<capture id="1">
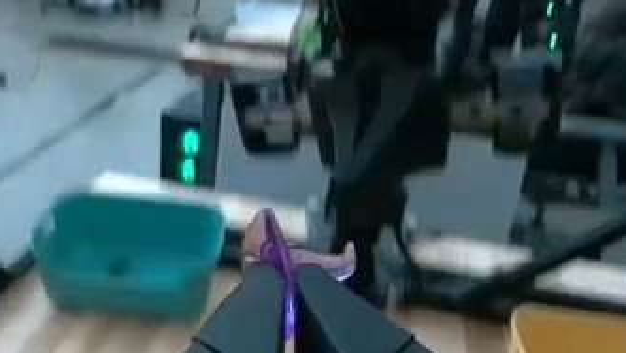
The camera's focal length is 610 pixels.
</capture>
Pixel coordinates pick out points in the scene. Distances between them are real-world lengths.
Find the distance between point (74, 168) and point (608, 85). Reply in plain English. About 2.26 metres.
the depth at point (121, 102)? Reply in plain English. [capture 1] 3.81 metres or so.
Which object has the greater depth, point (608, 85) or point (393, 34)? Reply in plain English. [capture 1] The farther one is point (608, 85).
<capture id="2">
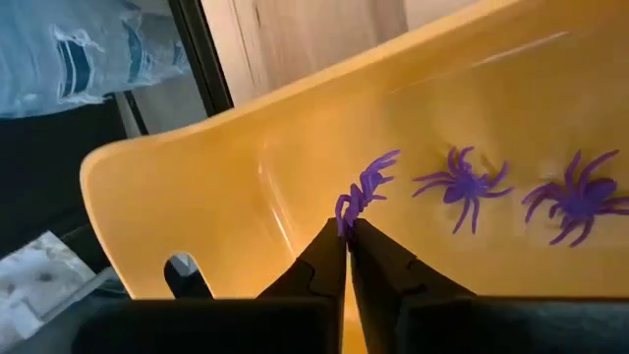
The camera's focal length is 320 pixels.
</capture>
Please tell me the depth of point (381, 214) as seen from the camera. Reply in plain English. Maybe 0.14 metres.
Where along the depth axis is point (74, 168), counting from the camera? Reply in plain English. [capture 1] About 2.89 metres.
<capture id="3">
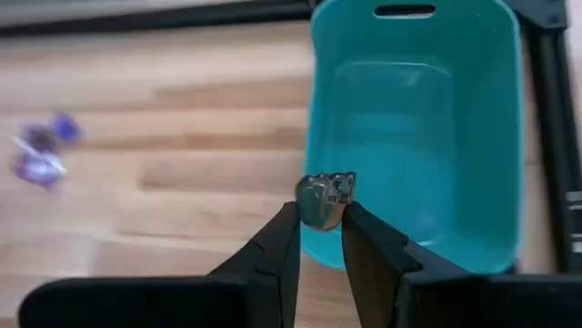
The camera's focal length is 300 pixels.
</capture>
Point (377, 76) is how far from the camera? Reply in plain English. Roughly 0.29 metres from the viewpoint.
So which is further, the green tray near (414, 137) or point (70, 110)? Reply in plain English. Point (70, 110) is further away.
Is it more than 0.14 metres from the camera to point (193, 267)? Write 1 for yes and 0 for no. 1
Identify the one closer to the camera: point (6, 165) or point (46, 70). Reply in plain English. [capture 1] point (6, 165)
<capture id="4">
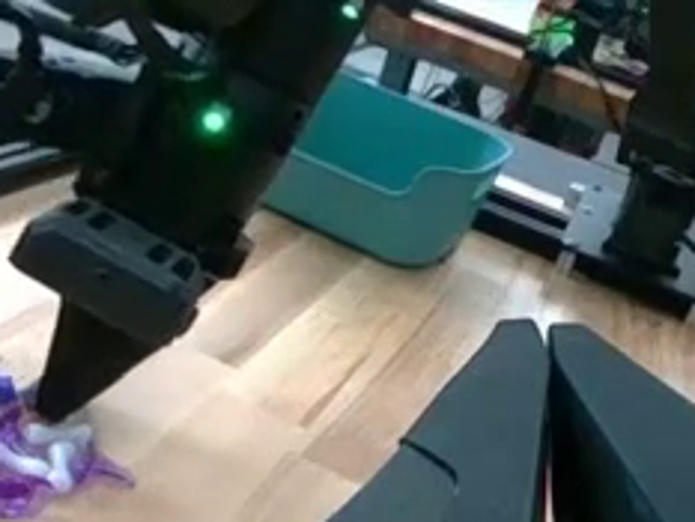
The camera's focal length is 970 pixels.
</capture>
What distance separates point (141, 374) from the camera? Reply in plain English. 0.45 metres.
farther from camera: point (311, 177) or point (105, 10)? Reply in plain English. It would be point (311, 177).
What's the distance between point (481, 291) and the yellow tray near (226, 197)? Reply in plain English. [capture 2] approx 0.12 metres
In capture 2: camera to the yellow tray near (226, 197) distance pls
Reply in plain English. About 0.14 metres.
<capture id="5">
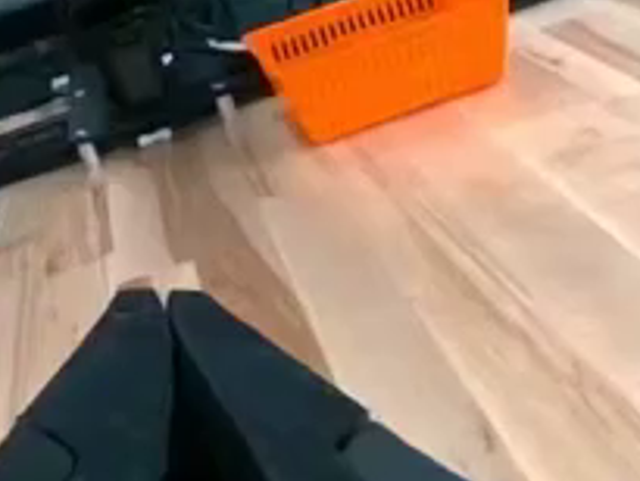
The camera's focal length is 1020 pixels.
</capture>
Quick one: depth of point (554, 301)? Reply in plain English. Roughly 0.45 metres.
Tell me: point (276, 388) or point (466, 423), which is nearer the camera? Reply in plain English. Point (276, 388), I think.
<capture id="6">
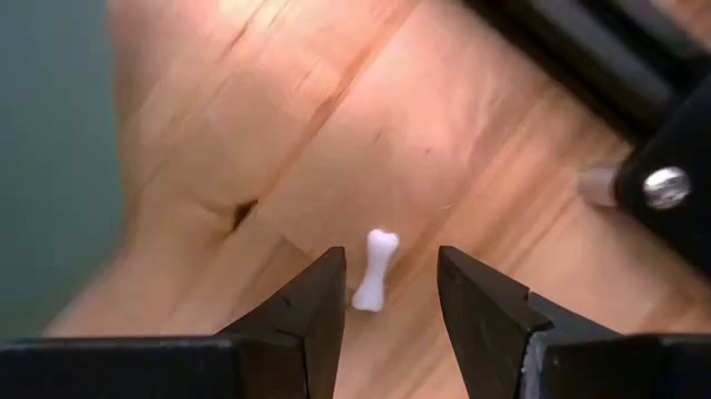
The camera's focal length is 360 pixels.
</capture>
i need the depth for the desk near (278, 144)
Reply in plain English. Depth: 0.11 metres.
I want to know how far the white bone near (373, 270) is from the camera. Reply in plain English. The depth is 0.11 metres.
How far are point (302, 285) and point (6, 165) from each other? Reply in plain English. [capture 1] My estimate is 3.14 metres.
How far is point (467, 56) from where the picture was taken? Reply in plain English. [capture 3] Point (467, 56) sits about 0.25 metres away.
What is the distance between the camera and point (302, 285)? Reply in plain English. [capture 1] Somewhere near 0.09 metres.
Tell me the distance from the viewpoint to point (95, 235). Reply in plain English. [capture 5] That's 0.61 metres.
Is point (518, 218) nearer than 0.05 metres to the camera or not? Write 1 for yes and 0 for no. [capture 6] 0
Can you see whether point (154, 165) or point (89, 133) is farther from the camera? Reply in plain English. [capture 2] The farther one is point (89, 133).
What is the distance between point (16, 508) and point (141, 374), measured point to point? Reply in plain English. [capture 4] It comes to 0.11 metres.
